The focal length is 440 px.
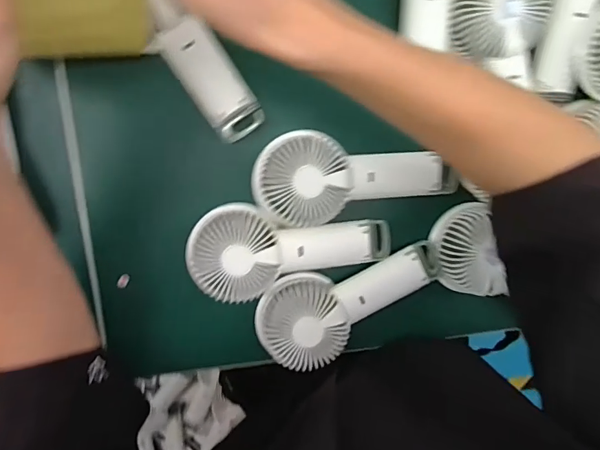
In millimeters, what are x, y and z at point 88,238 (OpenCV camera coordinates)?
(-198, 12, 410)

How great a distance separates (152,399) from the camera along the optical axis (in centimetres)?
88.6

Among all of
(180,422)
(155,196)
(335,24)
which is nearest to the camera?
(335,24)

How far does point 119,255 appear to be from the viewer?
41.9 centimetres

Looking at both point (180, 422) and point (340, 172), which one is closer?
point (340, 172)

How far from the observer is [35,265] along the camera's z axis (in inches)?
11.71

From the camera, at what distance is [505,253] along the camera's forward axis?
33.8cm

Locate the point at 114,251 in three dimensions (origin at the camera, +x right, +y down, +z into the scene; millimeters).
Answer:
(-178, 25, 418)

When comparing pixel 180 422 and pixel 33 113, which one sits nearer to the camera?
pixel 33 113

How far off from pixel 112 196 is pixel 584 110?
0.46m

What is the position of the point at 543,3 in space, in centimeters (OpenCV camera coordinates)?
(21.0, -19.1, 38.6)

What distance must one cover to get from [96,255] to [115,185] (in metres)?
0.07

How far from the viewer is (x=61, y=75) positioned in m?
0.39

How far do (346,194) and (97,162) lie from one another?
0.779ft

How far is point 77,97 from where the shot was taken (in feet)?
1.30

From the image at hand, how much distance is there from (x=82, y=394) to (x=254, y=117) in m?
0.27

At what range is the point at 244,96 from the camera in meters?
0.38

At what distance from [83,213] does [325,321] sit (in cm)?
24.7

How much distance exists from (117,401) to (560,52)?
0.50m

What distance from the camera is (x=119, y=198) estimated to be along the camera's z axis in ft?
1.41

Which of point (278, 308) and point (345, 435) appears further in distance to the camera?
point (278, 308)

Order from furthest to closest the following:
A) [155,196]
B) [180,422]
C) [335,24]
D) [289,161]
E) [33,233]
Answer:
1. [180,422]
2. [155,196]
3. [289,161]
4. [33,233]
5. [335,24]

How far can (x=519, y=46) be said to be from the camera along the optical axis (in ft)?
1.28
